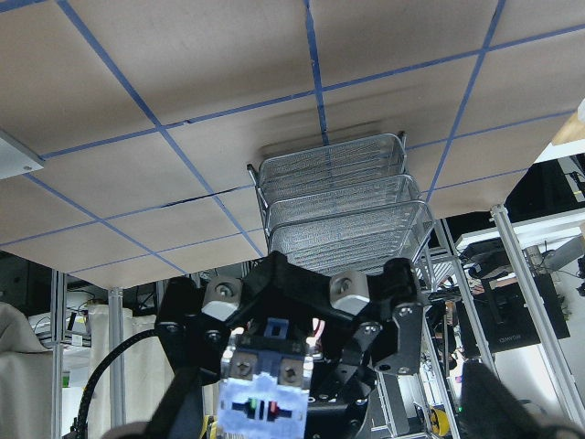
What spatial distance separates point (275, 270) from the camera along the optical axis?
19.1cm

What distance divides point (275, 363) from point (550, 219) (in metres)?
1.943

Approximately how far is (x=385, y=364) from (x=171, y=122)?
51.8cm

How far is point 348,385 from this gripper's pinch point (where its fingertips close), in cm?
7.7

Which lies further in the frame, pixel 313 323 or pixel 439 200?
pixel 439 200

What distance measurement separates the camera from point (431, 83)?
65.0 centimetres

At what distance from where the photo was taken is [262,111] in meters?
0.640

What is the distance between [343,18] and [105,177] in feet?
1.572

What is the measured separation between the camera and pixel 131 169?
0.723m

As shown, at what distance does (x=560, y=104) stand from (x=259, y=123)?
560 millimetres

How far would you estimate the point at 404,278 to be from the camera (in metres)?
0.205

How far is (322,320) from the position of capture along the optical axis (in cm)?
19.6

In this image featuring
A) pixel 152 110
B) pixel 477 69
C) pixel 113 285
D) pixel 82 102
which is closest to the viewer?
pixel 82 102

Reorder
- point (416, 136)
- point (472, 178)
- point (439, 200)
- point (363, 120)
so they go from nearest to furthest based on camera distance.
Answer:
point (363, 120) < point (416, 136) < point (472, 178) < point (439, 200)

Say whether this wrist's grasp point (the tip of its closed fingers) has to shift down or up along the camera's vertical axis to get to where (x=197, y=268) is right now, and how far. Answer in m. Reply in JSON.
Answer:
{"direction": "down", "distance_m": 0.091}

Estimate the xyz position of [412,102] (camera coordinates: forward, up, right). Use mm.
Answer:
(687, 188, 189)

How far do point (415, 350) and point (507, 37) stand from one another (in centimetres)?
54.6

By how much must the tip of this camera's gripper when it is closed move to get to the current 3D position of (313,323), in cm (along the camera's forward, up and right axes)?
(3.9, 0.9, -0.4)

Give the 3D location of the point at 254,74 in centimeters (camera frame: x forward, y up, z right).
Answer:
(56.6, 19.3, -5.6)

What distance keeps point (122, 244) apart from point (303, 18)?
2.410 ft

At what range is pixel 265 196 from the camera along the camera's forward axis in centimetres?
81.9

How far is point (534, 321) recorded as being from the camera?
3.654ft

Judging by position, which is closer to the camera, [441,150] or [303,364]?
[303,364]

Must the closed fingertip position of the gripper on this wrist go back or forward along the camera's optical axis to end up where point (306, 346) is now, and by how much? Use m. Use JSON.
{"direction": "forward", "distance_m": 0.033}

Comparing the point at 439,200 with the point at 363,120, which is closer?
the point at 363,120

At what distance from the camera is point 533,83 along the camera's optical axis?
0.698m

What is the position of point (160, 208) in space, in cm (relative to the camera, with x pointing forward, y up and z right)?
(87.2, 2.2, -28.1)
